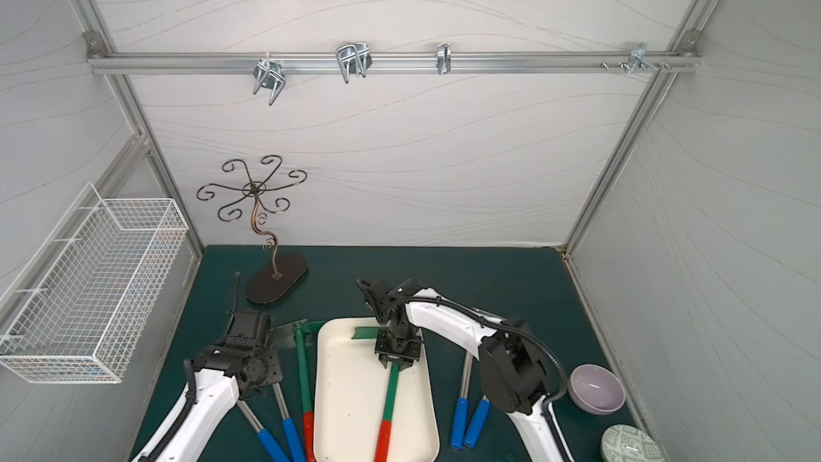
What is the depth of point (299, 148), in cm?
100.5
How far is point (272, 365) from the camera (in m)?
0.764
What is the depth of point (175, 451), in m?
0.452
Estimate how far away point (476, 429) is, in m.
0.857
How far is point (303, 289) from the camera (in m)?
1.146
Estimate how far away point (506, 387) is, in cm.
57.7
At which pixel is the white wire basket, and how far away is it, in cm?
(79, 309), 69.9 cm
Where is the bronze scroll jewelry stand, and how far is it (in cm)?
(272, 279), 114.1 cm
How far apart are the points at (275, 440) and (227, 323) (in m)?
0.332
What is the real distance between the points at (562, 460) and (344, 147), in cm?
82.6
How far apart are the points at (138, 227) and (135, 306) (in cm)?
25.5
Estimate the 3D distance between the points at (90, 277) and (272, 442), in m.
0.489
